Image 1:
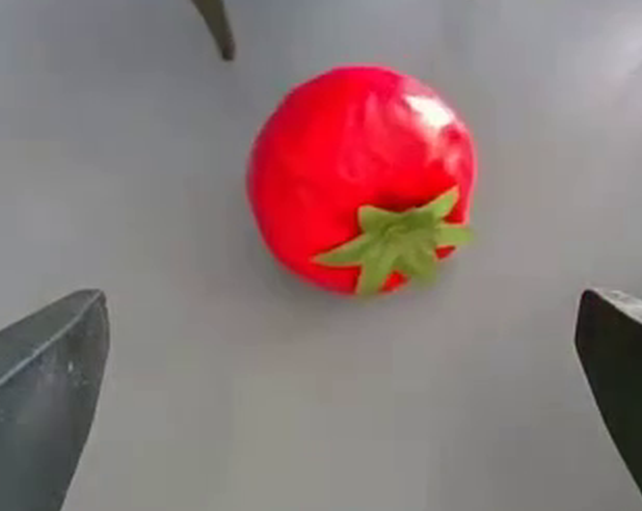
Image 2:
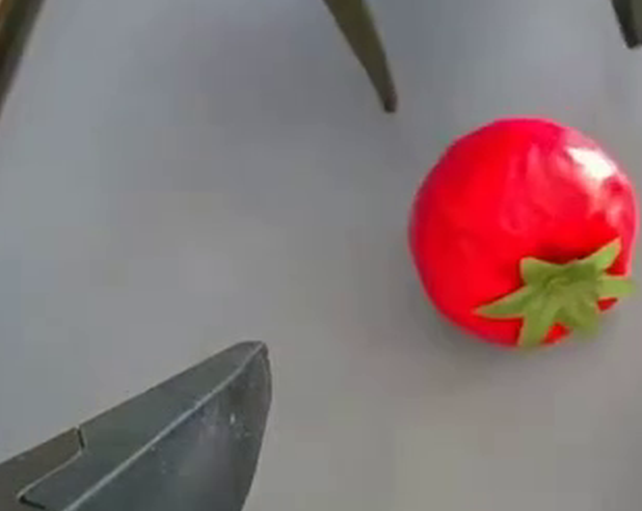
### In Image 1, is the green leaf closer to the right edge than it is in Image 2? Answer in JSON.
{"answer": "no"}

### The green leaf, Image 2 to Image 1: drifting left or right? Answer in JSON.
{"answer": "left"}

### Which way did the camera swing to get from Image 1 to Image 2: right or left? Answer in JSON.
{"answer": "left"}

